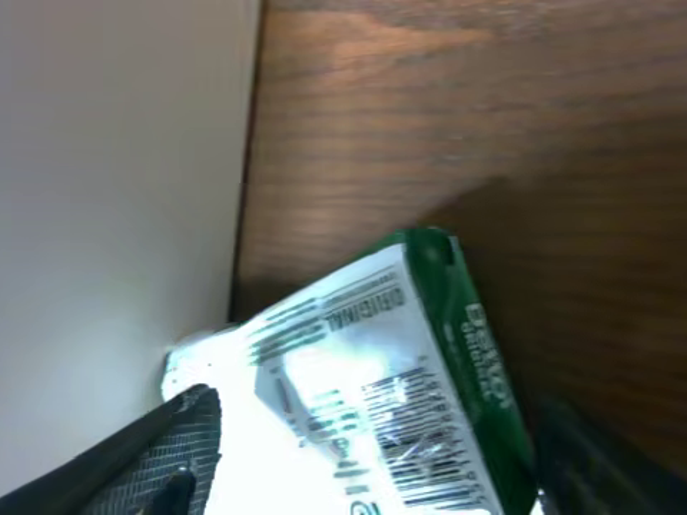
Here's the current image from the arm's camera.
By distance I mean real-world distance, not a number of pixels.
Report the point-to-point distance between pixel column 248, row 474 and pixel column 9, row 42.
9.6 cm.
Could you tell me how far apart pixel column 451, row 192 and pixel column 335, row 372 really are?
4.8 cm.
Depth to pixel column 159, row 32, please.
11.0 cm.
